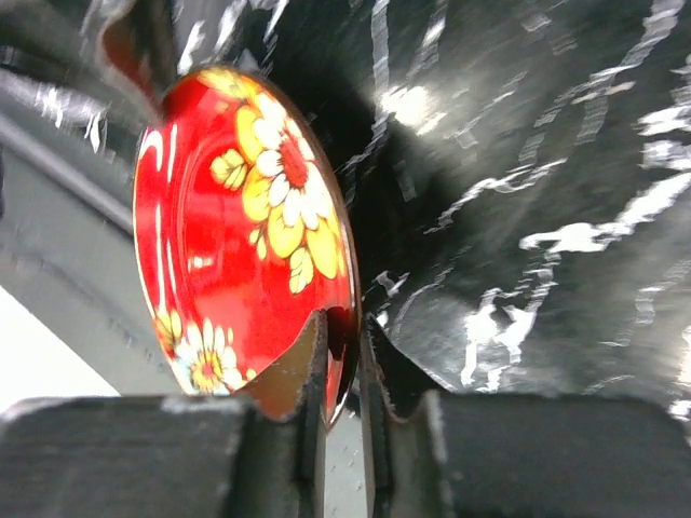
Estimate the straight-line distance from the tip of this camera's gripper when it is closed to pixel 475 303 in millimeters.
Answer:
51

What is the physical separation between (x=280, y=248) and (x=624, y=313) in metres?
0.124

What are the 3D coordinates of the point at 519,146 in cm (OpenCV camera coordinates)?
(5.6, -3.9, 13.9)

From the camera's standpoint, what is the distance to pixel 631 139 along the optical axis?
12.4 cm

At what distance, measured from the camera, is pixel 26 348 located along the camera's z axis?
1.139ft

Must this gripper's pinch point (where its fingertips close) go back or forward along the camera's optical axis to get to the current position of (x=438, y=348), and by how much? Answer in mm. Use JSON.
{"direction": "forward", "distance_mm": 25}

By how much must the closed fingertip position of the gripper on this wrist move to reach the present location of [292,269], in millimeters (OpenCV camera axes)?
(-21, -17, 15)

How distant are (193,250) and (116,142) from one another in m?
0.085

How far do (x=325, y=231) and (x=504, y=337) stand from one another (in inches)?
3.14

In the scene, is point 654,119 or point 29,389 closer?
point 654,119

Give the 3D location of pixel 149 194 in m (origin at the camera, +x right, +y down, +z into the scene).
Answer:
(-0.094, -0.032, 0.198)

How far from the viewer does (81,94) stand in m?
0.156

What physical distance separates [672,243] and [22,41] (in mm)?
203

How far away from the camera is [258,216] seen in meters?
0.173

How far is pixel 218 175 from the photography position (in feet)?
0.592

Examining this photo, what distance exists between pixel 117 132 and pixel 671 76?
0.243 meters

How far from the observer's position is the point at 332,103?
0.542 ft

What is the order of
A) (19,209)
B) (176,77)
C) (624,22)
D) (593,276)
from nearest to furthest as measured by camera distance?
1. (624,22)
2. (593,276)
3. (176,77)
4. (19,209)

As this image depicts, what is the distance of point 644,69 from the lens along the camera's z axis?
11.9cm

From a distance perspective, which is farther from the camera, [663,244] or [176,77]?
[176,77]

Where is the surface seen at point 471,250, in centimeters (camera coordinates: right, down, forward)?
(4.5, -0.5, 15.6)

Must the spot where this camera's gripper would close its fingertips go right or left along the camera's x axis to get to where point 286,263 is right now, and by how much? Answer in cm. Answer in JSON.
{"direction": "left", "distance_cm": 2.3}

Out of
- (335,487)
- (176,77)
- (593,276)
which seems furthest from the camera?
(335,487)

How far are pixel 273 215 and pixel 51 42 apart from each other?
8.6 centimetres

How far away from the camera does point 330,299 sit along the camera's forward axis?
14.1cm

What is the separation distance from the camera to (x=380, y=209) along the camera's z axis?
16.8 cm

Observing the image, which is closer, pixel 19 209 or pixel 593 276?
pixel 593 276
